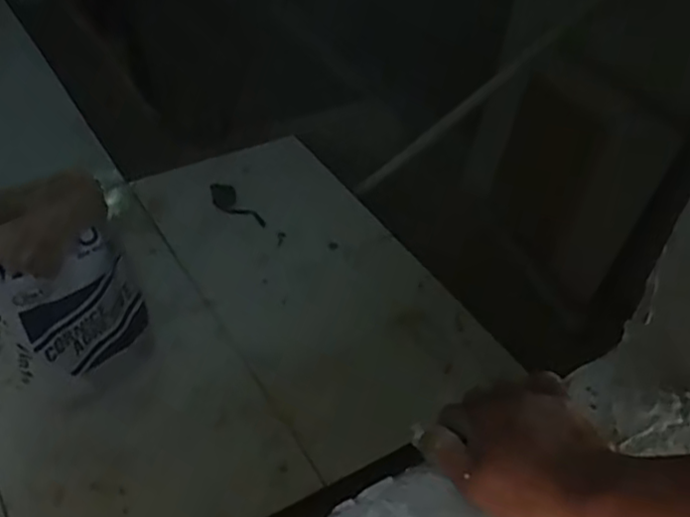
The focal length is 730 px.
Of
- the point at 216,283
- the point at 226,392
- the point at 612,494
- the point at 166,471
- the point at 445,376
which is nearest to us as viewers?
the point at 612,494

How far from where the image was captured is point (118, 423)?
1.379 metres

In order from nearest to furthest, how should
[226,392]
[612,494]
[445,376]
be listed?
1. [612,494]
2. [226,392]
3. [445,376]

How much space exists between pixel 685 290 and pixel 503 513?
20.0 centimetres

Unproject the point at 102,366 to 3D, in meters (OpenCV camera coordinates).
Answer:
(-0.472, 0.211, 1.406)

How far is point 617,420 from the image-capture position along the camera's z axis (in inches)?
20.21

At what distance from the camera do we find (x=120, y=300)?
4.490ft

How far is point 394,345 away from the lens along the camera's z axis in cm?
177.7

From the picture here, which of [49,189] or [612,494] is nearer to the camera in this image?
[612,494]

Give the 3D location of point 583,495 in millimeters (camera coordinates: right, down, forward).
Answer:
(134, 134, 415)

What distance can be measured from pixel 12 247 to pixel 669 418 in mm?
1032

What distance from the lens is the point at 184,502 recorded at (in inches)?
49.78

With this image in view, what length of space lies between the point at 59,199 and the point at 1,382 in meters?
0.427

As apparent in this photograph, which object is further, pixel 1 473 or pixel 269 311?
pixel 269 311

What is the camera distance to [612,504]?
0.408 meters

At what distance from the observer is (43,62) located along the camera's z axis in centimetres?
247.2

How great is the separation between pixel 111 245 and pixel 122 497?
17.94 inches

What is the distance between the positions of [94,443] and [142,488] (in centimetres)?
17.2

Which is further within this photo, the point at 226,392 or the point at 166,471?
the point at 226,392

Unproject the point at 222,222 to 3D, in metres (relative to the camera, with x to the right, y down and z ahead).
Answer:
(-0.331, -0.097, 1.964)

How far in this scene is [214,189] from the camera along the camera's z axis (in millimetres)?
1993

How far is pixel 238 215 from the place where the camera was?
197.0 cm

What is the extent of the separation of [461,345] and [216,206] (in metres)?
0.765
